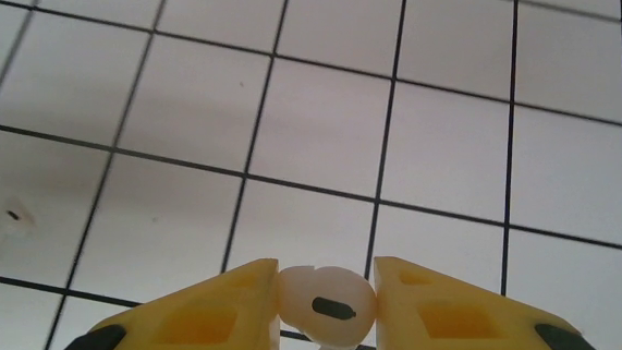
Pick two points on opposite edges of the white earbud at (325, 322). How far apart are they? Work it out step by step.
True size: about 1.7 cm
Opposite edges: (287, 322), (373, 322)
Size in pixels = 373 - 287 = 86 px
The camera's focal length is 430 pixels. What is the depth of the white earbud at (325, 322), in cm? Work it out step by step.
Depth = focal length * true size / size in pixels = 430 * 1.7 / 86 = 8.5 cm
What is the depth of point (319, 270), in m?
0.093
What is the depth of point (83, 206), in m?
0.304
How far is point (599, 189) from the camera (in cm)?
33.7
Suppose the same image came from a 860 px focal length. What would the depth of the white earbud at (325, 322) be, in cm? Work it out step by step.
Depth = focal length * true size / size in pixels = 860 * 1.7 / 86 = 17.0 cm
